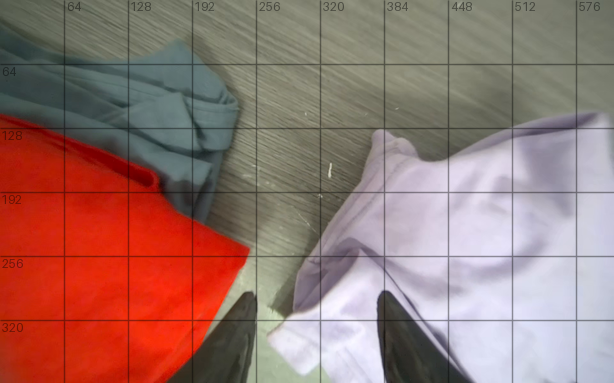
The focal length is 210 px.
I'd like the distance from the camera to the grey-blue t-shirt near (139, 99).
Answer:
12.5 cm
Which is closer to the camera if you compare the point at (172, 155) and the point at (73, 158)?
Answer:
the point at (73, 158)
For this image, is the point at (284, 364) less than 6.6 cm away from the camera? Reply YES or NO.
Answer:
NO
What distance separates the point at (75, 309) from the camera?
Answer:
9.6 cm
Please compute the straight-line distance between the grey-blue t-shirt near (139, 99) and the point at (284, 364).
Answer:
18.8 cm
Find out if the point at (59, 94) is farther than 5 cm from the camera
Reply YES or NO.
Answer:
YES
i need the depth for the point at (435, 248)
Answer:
12.2 cm
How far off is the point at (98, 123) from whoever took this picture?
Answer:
11.3 cm
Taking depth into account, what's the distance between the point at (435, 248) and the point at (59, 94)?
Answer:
22.3 cm
